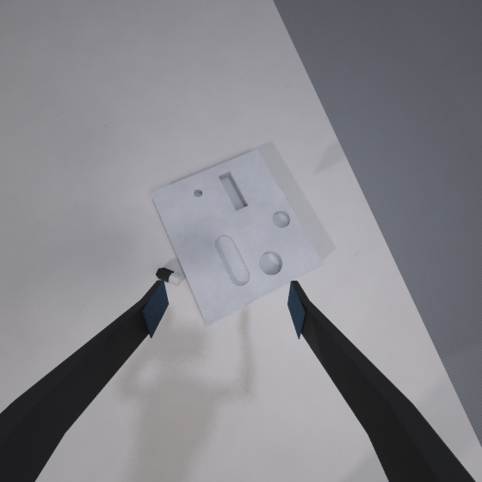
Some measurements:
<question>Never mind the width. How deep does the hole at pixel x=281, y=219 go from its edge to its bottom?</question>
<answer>7 mm.</answer>
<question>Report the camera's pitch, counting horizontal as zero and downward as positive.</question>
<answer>78 degrees.</answer>
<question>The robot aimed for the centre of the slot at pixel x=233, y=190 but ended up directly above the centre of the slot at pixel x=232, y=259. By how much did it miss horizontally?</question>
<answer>106 mm.</answer>
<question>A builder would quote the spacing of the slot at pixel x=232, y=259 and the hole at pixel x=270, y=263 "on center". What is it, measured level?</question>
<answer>55 mm.</answer>
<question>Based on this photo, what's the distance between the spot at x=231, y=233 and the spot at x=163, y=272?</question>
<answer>110 mm.</answer>
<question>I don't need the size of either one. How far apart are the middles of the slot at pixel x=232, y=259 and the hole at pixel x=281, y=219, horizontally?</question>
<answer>94 mm.</answer>
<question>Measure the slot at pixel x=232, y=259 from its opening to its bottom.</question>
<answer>4 mm.</answer>
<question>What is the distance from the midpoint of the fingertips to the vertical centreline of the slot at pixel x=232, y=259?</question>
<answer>36 mm.</answer>
